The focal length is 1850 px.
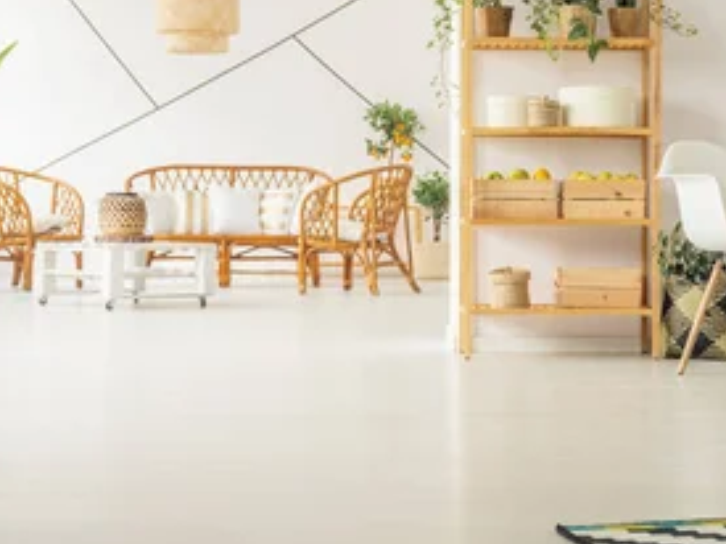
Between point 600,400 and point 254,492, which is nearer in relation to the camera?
point 254,492

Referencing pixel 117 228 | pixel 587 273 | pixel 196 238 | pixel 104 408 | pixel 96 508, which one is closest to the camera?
pixel 96 508

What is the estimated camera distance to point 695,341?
606 centimetres

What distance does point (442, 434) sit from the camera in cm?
417

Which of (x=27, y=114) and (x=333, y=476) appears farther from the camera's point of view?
(x=27, y=114)

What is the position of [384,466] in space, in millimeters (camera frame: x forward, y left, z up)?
(3659, -42, -381)

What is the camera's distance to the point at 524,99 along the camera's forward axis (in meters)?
6.25

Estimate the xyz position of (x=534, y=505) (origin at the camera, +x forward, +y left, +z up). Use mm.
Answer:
(3151, -292, -397)

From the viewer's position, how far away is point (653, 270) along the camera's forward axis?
6.28 metres

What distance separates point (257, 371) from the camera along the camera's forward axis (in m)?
5.79

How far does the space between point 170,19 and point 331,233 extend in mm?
1573

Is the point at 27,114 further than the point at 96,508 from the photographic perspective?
Yes

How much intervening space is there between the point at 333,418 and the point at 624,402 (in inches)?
32.5

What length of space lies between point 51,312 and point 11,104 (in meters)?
4.03

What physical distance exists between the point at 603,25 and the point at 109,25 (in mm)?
6554

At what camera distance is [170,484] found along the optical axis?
11.3 ft

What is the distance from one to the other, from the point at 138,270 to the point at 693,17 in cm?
387

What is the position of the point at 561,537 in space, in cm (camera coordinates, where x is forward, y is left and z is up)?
(285, -30, -41)

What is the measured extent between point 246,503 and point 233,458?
1.92ft

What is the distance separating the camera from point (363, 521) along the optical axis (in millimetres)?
3008

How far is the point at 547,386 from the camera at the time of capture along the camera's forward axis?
5.27 m

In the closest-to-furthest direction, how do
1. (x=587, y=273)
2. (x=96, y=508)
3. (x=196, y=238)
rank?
(x=96, y=508) < (x=587, y=273) < (x=196, y=238)

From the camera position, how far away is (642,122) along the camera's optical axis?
6.54 metres
